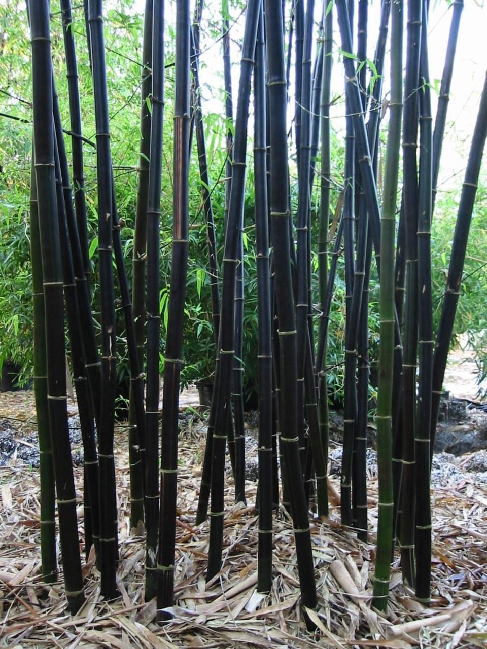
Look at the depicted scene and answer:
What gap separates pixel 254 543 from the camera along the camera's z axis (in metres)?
1.35

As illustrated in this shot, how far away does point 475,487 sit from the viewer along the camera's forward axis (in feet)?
6.46

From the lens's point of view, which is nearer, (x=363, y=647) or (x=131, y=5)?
(x=363, y=647)

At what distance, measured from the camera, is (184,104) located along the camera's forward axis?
997 millimetres

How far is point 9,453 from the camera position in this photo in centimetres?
262

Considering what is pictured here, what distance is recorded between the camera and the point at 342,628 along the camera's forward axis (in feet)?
3.48

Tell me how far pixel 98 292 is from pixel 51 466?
174 cm

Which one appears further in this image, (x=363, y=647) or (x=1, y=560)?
(x=1, y=560)

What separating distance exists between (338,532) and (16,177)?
239 centimetres

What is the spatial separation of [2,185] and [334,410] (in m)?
2.16

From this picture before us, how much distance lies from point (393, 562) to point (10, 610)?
81 centimetres

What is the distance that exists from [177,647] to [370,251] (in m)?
0.88

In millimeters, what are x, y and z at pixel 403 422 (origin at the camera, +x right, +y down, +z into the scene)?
(316, 193, 1125)

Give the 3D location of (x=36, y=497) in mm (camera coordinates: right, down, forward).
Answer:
(-686, 575, 1885)

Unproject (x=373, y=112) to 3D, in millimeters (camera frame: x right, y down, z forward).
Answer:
(298, -487, 1306)

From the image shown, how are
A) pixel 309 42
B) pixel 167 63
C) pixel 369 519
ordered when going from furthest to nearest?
pixel 167 63, pixel 369 519, pixel 309 42

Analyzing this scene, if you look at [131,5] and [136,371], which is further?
[131,5]

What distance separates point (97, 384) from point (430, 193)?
30.2 inches

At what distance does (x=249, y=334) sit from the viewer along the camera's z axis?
2801mm

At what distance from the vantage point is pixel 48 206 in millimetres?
975

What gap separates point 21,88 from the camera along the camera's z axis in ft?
9.02

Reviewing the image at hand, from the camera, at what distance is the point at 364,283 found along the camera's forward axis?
1289mm

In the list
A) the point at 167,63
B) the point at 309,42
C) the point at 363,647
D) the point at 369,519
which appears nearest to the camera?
the point at 363,647
